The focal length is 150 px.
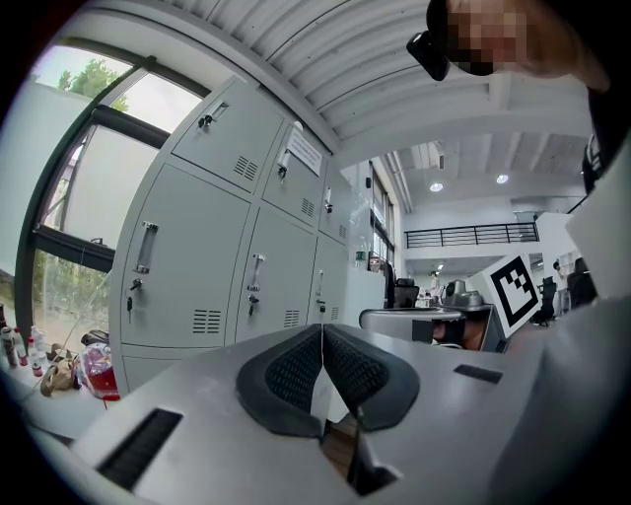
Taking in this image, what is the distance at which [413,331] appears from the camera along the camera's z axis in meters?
0.12

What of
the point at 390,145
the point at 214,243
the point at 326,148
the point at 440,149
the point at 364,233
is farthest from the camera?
the point at 440,149

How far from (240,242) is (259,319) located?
23.9 centimetres

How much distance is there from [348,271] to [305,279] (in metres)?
0.36

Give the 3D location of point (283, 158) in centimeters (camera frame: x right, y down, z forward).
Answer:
(-13.2, -36.6, 51.8)

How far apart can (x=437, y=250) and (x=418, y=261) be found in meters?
0.89

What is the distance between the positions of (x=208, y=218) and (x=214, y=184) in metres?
0.09

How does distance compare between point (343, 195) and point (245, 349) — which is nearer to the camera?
point (245, 349)

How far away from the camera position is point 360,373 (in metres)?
0.06

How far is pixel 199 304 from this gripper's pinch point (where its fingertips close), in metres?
0.35

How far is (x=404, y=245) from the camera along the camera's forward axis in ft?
17.55

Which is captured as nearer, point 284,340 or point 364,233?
point 284,340

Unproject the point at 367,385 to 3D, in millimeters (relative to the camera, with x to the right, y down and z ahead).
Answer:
(25, 66, 57)

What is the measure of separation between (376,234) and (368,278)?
3.20 metres

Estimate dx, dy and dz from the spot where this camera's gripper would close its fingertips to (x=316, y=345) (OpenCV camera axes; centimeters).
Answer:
(-0.8, 1.3, -1.4)

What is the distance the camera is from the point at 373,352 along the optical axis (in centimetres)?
6.3

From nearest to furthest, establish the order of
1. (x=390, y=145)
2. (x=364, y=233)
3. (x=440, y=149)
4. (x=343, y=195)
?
(x=343, y=195) → (x=364, y=233) → (x=390, y=145) → (x=440, y=149)

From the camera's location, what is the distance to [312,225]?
63.0 cm

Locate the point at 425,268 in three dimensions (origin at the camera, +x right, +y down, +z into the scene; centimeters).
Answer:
(441.0, 68.9, 527.5)

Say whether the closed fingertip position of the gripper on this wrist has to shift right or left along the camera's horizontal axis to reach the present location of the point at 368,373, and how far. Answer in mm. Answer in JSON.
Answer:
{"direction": "right", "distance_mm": 17}

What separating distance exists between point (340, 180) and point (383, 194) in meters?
5.00

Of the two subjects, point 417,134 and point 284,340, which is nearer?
point 284,340

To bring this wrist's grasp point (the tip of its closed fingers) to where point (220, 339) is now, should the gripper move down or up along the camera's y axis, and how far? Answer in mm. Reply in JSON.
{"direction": "down", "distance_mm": 180}

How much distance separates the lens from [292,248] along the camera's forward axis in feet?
1.77

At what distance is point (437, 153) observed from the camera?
3454 mm

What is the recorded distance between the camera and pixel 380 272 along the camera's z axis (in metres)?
2.40

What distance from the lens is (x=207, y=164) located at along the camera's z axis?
0.31 m
